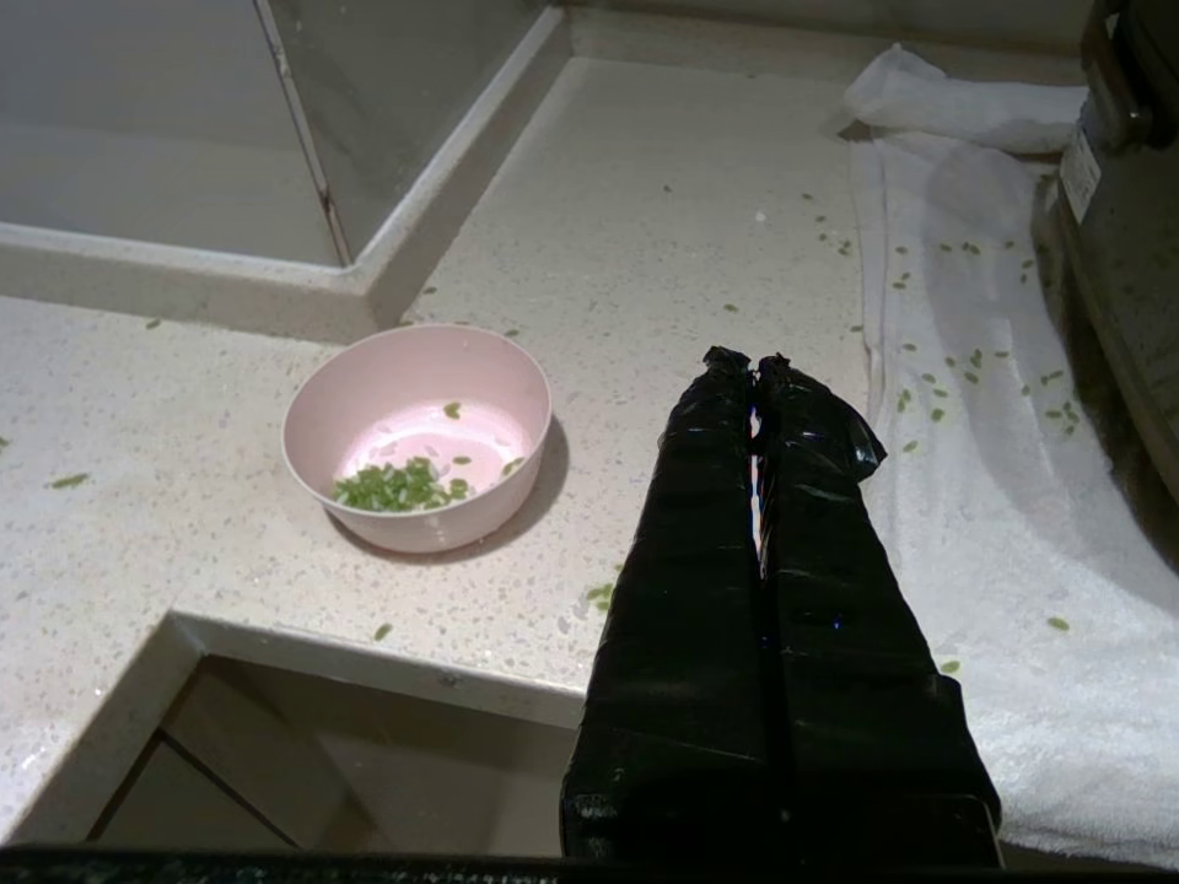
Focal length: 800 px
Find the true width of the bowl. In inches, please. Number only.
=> 4.6
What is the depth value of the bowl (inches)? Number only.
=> 16.3
